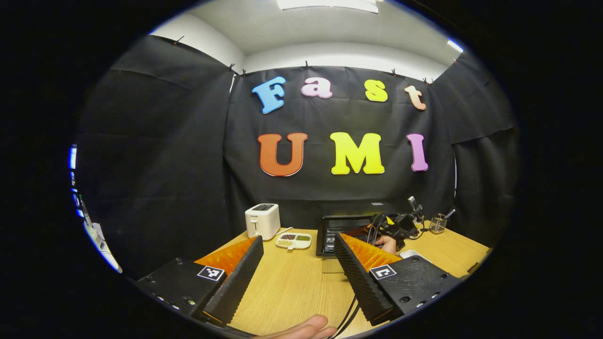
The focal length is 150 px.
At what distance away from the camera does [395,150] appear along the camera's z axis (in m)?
0.809

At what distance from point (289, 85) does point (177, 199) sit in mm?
1073

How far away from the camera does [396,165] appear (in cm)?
79.6

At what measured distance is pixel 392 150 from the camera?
0.814 metres

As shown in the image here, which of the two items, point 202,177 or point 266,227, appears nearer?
point 266,227

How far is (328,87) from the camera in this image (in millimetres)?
891

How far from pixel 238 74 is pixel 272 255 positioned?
141.5cm

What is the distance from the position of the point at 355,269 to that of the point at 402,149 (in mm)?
982

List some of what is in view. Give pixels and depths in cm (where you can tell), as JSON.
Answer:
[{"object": "white divided dish", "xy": [293, 241], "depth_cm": 57.2}, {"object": "glass holder", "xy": [438, 223]}, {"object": "white plate", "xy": [411, 253]}, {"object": "black electric oven", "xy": [346, 221]}, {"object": "white toaster", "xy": [263, 220], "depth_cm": 57.6}]

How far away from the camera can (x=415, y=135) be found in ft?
2.537

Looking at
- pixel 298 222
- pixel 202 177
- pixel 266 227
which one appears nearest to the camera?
pixel 266 227

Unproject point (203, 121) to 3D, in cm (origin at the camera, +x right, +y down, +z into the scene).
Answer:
(-54.6, -33.2, 68.1)

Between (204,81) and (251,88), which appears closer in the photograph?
(204,81)

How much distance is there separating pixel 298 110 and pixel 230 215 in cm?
89.8

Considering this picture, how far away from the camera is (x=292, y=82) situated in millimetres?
913

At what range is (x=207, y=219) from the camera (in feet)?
2.274

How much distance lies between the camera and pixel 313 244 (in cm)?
57.2

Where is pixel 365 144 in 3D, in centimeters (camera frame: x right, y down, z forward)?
(39.8, -19.6, 84.2)
